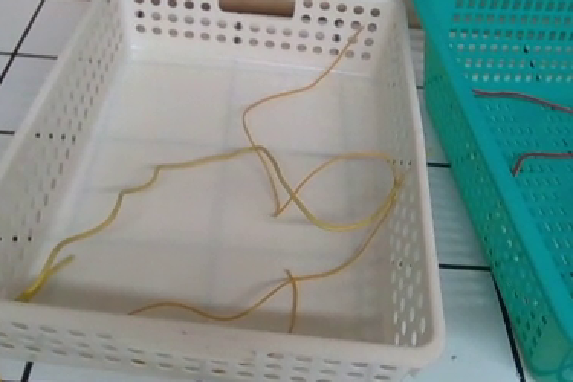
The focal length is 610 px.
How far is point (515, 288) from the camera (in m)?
0.374
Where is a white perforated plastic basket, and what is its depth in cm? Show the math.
Pixel: (3, 229)
Edge pixels: (6, 153), (429, 205)
Apparent span = sqrt((429 - 6)**2 + (205 - 153)**2) = 426 px
Physical span ~ 25.1 cm
Depth = focal length * physical span / apparent span = 610 * 25.1 / 426 = 35.9 cm
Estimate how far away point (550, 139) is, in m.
0.529
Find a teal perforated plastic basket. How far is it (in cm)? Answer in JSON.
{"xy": [491, 46], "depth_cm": 54.1}
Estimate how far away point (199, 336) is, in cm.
29.1
